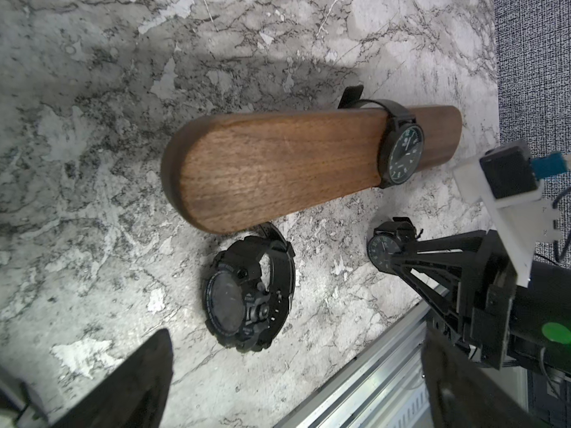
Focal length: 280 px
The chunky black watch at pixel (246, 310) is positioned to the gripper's left.
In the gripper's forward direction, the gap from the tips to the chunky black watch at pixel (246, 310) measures five centimetres.
